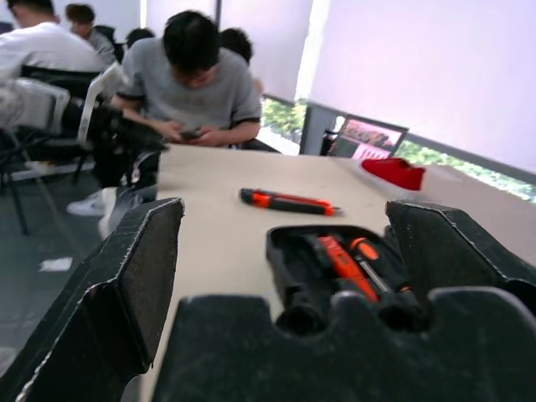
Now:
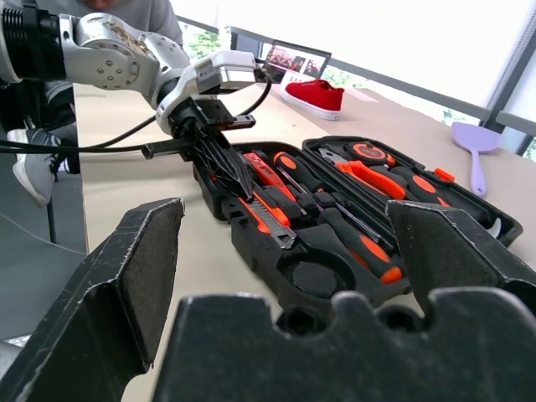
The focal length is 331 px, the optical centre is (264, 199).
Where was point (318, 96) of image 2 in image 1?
[396, 175]
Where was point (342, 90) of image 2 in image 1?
[422, 170]
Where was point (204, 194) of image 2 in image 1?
[275, 281]
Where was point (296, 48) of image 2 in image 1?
[370, 122]
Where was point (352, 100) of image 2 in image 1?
[433, 179]
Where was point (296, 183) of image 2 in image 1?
[378, 278]
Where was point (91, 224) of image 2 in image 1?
hidden
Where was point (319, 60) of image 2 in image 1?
[394, 135]
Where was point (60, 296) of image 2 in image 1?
on the gripper
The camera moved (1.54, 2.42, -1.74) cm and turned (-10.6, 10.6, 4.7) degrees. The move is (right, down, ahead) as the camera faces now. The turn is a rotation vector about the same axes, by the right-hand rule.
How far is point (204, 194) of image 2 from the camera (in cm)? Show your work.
Match in image 1: (275, 281)
Lens distortion: small
Without the rotation = (275, 281) rotated by (10.6, -10.6, -4.7) degrees = (218, 220)
Shift in y = 220 - 194 = 26 px
Pixels from centre = 220 - 199 = 21 px
Depth = (focal length * move down - pixels from centre * move ahead) / shift = (331 * 2.42 - 21 * (-1.74)) / 26 = (801.02 - (-36.54)) / 26 = 837.56 / 26 = 32.2 cm
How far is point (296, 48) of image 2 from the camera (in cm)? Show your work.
Match in image 1: (370, 122)
Lens distortion: small
Without the rotation = (370, 122) rotated by (10.6, -10.6, -4.7) degrees = (301, 52)
Shift in x = 301 - 296 = 5 px, too small to triangulate
Depth by eye ~ 102.2 cm
